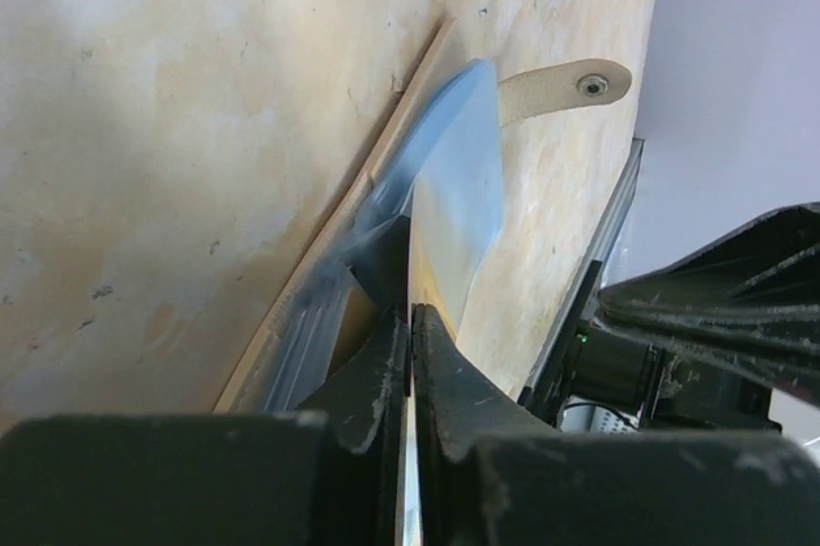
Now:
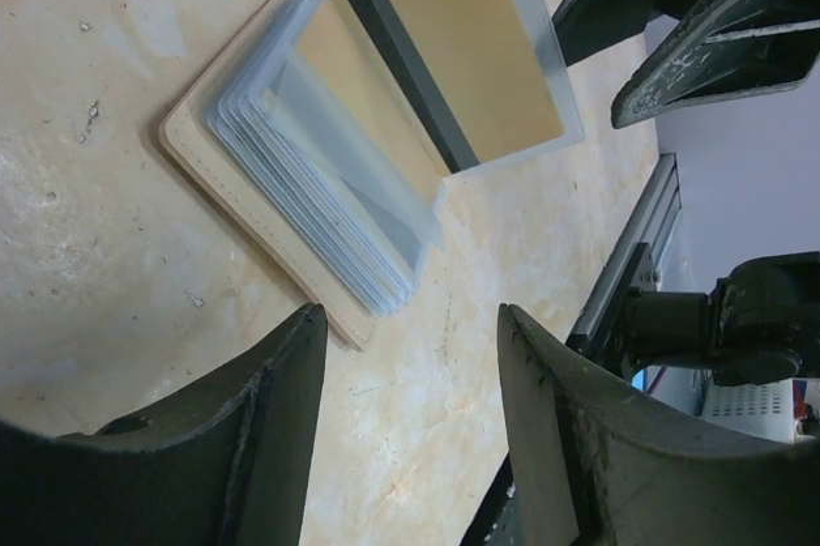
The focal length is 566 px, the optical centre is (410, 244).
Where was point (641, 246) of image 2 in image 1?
[594, 266]
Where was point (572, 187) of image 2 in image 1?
[551, 253]
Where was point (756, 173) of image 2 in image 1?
[717, 178]
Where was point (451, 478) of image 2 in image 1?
out of view
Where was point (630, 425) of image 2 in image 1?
on the gripper
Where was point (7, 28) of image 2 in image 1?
out of view
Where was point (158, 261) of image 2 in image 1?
out of view
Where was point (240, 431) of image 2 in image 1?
on the gripper
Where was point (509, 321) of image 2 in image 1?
on the gripper
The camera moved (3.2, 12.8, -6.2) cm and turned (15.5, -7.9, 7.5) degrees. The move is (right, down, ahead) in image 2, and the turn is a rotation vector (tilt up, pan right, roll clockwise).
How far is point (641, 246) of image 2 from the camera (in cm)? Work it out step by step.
Same point in image 1: (594, 266)
Lens distortion: small
Without the rotation = (594, 266) rotated by (-15.5, 7.9, -7.5) degrees = (708, 398)
Disparity in y = 398 - 246 = 152 px
Pixels from centre = 398 - 244 = 154 px
Depth = (focal length · move down - pixels from centre · move ahead) / disparity = (566 · 12.8 - 154 · (-6.2)) / 152 = (7244.8 - (-954.8)) / 152 = 8199.6 / 152 = 53.9 cm
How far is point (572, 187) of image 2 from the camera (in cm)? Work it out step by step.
Same point in image 1: (551, 253)
Lens distortion: small
Without the rotation = (551, 253) rotated by (-15.5, 7.9, -7.5) degrees = (656, 389)
Disparity in y = 389 - 187 = 202 px
Pixels from centre = 389 - 244 = 145 px
Depth = (focal length · move down - pixels from centre · move ahead) / disparity = (566 · 12.8 - 145 · (-6.2)) / 202 = (7244.8 - (-899)) / 202 = 8143.8 / 202 = 40.3 cm
